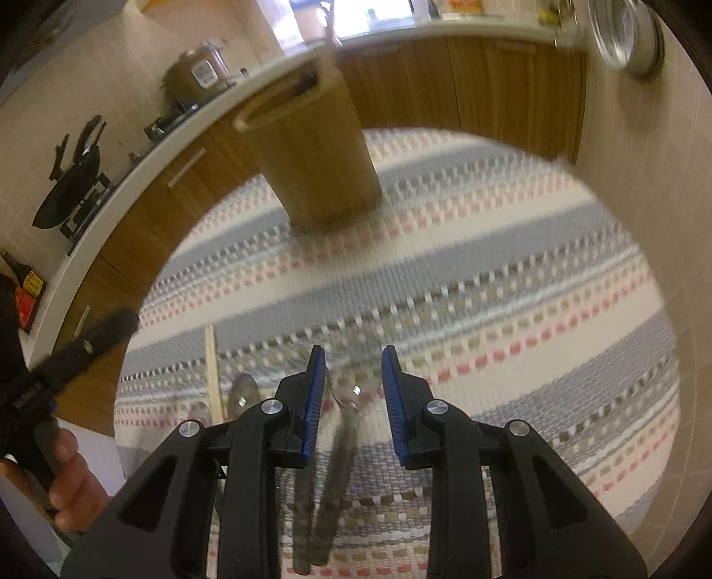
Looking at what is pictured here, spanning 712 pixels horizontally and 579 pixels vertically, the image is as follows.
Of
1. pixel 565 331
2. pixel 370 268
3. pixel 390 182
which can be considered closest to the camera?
pixel 565 331

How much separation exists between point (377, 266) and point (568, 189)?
21.3 cm

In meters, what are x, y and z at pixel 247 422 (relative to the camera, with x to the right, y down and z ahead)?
(-0.031, 0.038, 0.069)

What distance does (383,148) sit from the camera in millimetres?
301

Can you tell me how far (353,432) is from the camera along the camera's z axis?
157 mm

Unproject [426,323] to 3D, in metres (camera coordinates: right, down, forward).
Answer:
(0.049, 0.023, 0.181)

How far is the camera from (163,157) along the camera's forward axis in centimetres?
46.6

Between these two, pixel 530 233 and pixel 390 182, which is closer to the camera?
pixel 530 233

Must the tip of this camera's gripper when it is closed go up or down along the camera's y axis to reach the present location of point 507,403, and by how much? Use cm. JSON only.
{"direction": "down", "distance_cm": 3.3}

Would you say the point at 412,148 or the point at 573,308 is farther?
the point at 412,148

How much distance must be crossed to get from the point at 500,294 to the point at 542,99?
3.263 ft

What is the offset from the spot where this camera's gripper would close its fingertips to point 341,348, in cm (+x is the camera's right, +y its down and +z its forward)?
(-1.0, 0.5, 6.0)

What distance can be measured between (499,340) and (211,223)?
354 millimetres

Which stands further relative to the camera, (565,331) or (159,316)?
(159,316)

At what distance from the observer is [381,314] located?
195 mm

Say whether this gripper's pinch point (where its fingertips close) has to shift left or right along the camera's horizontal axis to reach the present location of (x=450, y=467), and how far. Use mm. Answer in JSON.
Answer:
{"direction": "right", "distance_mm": 23}

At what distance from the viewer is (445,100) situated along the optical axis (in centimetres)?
82.7

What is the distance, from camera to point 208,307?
250 mm

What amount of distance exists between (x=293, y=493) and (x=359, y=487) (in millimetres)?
47

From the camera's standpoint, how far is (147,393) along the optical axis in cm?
21.8

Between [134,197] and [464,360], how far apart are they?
25.95 inches

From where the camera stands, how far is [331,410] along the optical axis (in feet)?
0.55

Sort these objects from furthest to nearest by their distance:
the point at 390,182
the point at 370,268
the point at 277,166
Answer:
the point at 390,182
the point at 370,268
the point at 277,166

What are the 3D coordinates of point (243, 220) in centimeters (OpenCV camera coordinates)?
(-13.4, -8.3, 30.5)

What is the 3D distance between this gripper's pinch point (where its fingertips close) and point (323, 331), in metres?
0.08

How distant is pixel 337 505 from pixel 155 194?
26.47 inches

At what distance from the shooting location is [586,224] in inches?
6.91
